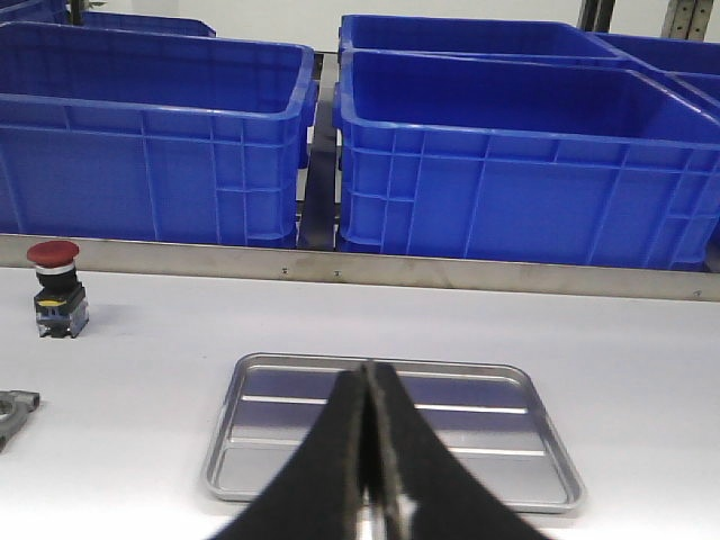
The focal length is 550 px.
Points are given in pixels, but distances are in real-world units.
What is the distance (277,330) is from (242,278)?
116mm

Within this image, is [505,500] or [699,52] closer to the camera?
[505,500]

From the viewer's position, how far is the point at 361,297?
0.578 metres

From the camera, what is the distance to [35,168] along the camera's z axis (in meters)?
0.549

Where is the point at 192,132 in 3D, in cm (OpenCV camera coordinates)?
(-15.6, -11.9, 52.9)

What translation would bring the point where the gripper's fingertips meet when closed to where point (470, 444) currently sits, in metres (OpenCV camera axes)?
(0.076, 0.099, 0.271)

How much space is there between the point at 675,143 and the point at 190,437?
50.3 cm

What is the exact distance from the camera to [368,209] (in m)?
0.579

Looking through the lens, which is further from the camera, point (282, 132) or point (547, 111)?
point (547, 111)

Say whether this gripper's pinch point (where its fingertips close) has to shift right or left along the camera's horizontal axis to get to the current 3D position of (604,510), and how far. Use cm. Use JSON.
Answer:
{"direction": "right", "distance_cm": 15.2}

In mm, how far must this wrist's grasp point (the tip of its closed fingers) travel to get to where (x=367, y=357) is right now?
368

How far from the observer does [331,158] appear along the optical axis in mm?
840

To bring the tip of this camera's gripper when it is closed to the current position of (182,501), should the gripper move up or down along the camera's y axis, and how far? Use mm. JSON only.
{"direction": "down", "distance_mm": 112}

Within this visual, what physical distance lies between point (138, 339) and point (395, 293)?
0.259 m

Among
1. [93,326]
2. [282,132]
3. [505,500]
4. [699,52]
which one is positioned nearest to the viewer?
[505,500]

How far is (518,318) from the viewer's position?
0.562 m

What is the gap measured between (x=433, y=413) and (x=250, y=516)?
1.199 feet

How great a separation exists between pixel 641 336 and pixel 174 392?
1.424ft

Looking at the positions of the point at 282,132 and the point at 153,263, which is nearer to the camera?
the point at 282,132

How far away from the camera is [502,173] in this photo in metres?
0.557

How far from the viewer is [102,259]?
1.936ft

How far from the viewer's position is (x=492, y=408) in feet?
1.391

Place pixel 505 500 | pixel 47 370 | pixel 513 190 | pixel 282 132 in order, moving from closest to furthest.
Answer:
pixel 505 500 < pixel 47 370 < pixel 282 132 < pixel 513 190

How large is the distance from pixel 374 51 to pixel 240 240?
1.222 ft

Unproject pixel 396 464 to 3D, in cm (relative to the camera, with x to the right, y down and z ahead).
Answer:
(0.6, 2.9, 7.7)

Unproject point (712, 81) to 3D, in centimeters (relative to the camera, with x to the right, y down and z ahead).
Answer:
(51.7, -25.5, 81.1)

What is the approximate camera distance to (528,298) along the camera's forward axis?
60.2 cm
